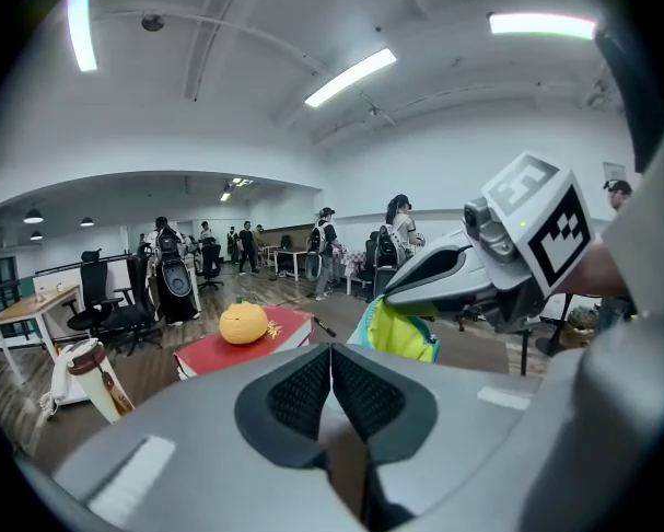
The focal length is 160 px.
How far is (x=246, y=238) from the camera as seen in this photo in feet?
16.052

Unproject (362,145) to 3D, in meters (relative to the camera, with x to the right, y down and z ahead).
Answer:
(0.610, -2.431, 2.842)

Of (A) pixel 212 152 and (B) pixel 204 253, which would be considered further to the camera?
(B) pixel 204 253

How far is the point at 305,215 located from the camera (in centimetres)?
421.8

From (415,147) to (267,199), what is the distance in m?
4.728

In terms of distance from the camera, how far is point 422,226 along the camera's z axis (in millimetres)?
2565

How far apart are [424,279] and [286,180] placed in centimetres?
336.0

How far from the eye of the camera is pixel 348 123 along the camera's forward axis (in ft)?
8.228

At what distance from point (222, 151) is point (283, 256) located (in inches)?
129.34

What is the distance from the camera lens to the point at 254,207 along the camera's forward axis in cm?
557.8

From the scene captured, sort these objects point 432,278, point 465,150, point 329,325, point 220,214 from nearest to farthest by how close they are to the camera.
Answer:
point 432,278 < point 329,325 < point 465,150 < point 220,214

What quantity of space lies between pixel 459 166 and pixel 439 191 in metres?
0.508

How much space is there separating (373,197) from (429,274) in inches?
125.09

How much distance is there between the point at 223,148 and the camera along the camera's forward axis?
1978mm

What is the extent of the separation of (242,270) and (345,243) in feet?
11.367

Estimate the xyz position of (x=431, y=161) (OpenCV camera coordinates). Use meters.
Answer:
(1.609, -1.697, 2.161)

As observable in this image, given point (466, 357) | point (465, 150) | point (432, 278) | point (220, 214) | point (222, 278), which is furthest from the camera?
point (220, 214)

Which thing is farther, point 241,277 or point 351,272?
point 241,277

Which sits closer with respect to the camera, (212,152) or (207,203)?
(212,152)

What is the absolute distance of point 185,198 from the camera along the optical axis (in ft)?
13.192

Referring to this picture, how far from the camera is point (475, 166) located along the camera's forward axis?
5.773 ft

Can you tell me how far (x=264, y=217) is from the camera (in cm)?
551.7

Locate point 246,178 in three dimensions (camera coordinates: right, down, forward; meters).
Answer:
(-1.514, -1.543, 2.539)
